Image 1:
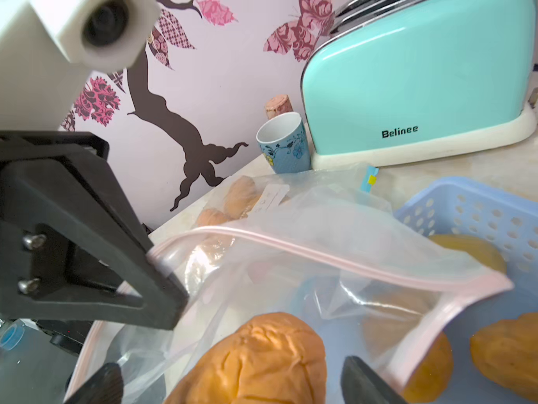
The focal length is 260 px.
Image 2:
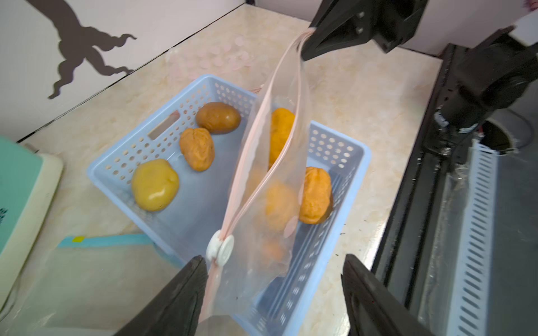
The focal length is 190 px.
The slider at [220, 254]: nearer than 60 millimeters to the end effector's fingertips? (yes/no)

yes

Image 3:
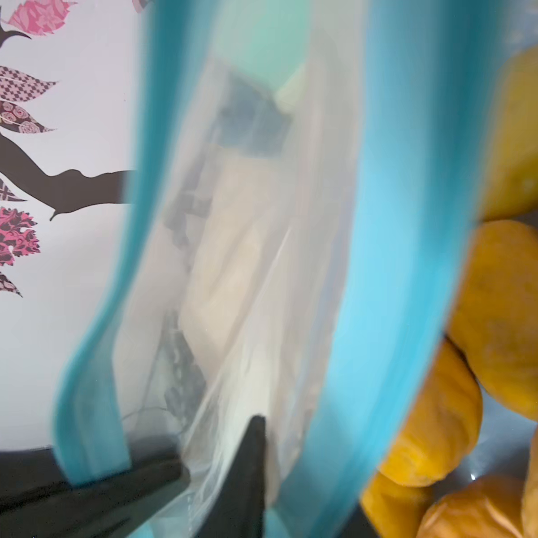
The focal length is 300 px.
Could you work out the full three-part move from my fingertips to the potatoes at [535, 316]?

100 millimeters to the right, 14 millimeters up, 37 millimeters forward

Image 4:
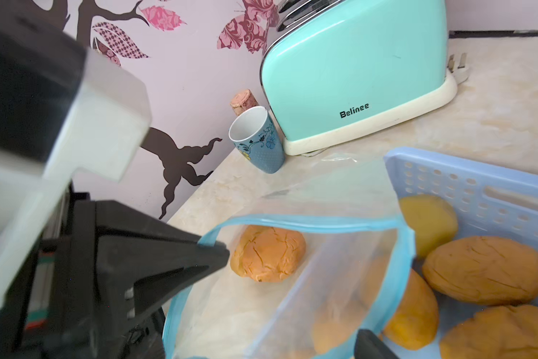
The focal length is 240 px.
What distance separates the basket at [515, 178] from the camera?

214 millimeters

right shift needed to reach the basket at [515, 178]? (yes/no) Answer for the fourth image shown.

yes

